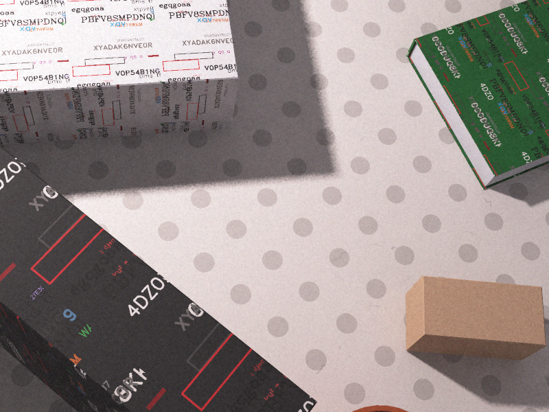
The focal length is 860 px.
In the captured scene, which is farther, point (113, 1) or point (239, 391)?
point (113, 1)

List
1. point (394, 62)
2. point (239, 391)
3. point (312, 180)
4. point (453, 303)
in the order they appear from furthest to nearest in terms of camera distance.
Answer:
point (394, 62) → point (312, 180) → point (453, 303) → point (239, 391)

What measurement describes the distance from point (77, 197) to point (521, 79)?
34.9cm

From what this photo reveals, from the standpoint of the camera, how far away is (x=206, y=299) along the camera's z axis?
23.40 inches

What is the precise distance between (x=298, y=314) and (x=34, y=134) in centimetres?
22.6

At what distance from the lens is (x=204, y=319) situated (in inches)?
15.31

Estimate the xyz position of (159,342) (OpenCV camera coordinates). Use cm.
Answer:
(-5.1, 6.1, 38.2)

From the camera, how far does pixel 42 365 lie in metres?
0.471

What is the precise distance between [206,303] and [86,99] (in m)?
0.160

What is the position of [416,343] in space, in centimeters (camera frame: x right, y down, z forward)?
(9.6, 9.2, 57.9)

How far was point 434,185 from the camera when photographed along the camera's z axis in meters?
0.651

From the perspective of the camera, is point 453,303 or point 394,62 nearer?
point 453,303

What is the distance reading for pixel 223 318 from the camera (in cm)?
59.1

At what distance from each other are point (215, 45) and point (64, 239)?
9.30 inches

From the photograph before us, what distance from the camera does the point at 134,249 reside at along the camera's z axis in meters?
0.602

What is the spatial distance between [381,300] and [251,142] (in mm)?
152

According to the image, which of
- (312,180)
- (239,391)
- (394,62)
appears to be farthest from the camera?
(394,62)

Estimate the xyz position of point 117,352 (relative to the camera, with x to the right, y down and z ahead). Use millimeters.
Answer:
(-69, 64, 378)

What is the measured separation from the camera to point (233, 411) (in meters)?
0.375

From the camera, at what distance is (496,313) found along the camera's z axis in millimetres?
571

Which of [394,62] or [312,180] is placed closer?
[312,180]

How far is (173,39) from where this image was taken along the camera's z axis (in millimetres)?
586

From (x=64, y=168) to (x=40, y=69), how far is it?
8.3 cm
